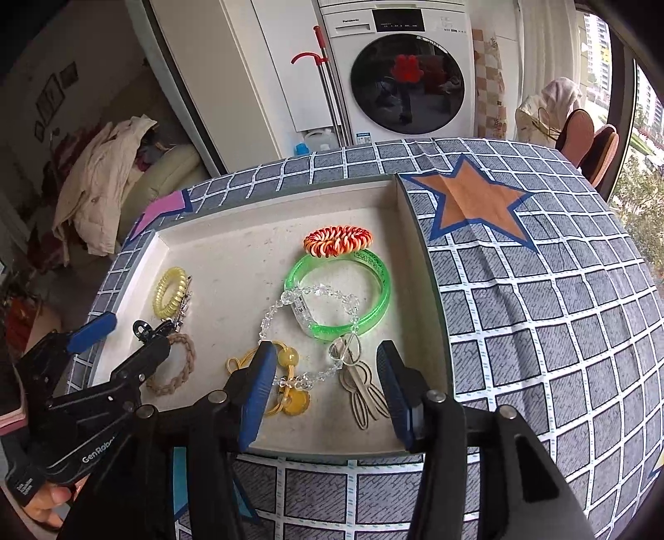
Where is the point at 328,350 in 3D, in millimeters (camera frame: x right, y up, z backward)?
(2, -43, -163)

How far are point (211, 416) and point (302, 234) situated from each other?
0.620 feet

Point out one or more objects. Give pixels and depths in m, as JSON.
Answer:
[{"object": "wooden rabbit charm", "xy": [365, 393], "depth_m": 0.141}]

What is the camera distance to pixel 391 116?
3.036 feet

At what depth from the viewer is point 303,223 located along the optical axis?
0.798ft

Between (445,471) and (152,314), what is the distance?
27.6 cm

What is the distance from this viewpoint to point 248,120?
2.557 feet

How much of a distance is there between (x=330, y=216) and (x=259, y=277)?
89mm

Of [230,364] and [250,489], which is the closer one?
[250,489]

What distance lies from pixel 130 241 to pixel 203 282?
0.265 metres

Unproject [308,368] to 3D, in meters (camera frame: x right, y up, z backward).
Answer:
(-0.011, -0.054, -0.158)

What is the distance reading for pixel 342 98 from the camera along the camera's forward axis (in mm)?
874

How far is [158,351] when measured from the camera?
0.142 metres

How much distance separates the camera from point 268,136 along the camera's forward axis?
84.1 cm

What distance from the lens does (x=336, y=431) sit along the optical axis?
0.434ft

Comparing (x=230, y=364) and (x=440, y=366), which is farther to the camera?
(x=230, y=364)

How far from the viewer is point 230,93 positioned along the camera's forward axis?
0.680 m

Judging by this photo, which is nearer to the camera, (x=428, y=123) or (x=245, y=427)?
(x=245, y=427)
